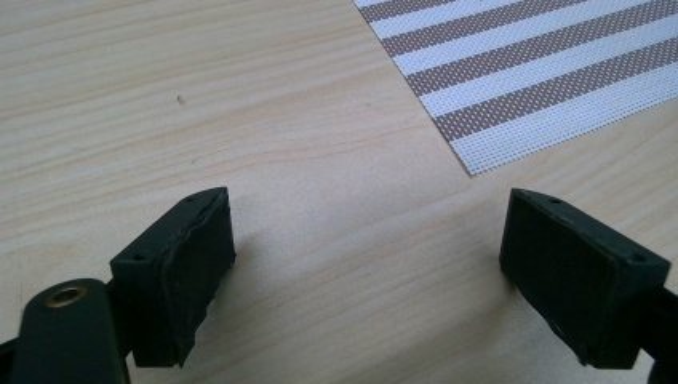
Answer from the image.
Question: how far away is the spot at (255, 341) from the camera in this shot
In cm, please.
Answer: 9.3 centimetres.

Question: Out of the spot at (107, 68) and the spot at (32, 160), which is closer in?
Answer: The spot at (32, 160).

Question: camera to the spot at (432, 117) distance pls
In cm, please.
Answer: 12.8 centimetres.

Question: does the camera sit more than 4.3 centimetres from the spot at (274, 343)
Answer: Yes.

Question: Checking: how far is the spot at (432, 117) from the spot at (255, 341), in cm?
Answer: 9.5 centimetres.

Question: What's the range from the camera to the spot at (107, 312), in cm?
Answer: 5.3 centimetres.

